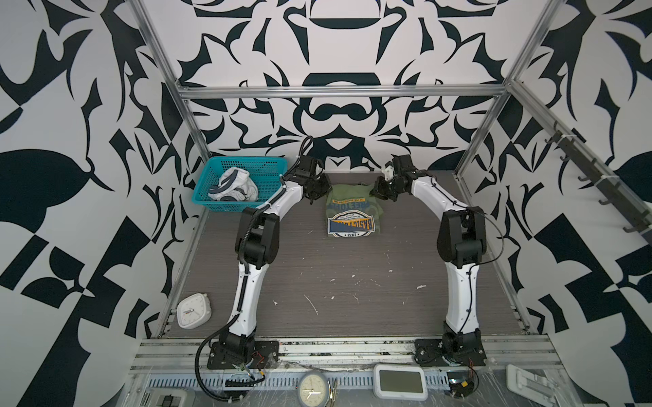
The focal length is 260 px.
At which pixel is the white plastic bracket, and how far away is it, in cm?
(521, 382), 68.8 cm
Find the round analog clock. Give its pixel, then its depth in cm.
(313, 386), 66.9 cm
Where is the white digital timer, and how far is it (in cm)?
(390, 382), 67.3 cm
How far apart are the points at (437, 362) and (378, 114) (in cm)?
88.0
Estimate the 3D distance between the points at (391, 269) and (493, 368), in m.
0.383
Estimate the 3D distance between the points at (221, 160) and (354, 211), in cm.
63.8
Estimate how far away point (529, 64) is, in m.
0.863
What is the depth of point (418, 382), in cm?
67.6
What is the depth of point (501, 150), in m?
0.988
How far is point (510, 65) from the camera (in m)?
0.905
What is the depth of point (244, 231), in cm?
62.1
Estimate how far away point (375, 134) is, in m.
1.118
